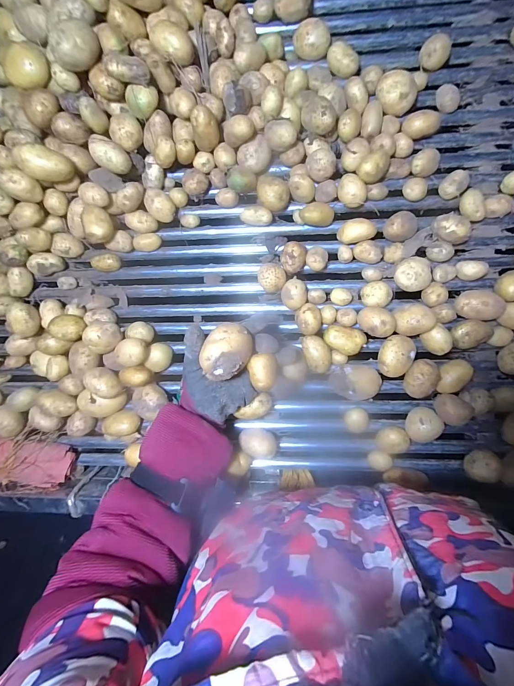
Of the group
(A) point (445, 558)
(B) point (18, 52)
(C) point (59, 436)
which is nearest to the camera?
(A) point (445, 558)

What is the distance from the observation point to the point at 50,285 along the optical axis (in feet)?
1.643

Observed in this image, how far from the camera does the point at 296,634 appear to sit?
150 millimetres

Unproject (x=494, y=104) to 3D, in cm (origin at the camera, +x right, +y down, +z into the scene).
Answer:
(35.0, -35.3, 38.6)

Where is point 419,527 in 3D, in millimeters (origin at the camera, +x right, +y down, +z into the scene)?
(113, 125, 207)

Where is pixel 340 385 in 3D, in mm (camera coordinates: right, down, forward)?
(120, 57, 412)

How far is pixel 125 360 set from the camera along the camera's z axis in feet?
1.388

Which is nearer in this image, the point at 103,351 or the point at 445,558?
the point at 445,558

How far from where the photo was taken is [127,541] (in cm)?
31.2

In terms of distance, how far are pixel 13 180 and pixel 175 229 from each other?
0.209 metres

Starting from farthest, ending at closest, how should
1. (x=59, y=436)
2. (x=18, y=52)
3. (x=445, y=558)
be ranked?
(x=59, y=436), (x=18, y=52), (x=445, y=558)

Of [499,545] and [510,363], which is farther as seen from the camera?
[510,363]

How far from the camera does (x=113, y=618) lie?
239mm

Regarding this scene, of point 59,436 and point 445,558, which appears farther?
point 59,436

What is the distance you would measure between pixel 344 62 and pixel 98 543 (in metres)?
0.669

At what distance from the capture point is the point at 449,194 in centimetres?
38.4

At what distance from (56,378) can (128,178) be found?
0.323 m

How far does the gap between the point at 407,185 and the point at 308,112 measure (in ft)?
0.574

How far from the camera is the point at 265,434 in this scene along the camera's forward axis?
17.20 inches

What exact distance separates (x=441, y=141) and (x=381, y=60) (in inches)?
5.98

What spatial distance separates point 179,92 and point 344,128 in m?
0.228

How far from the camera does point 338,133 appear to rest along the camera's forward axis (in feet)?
1.280

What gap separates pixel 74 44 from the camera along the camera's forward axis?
1.040 ft
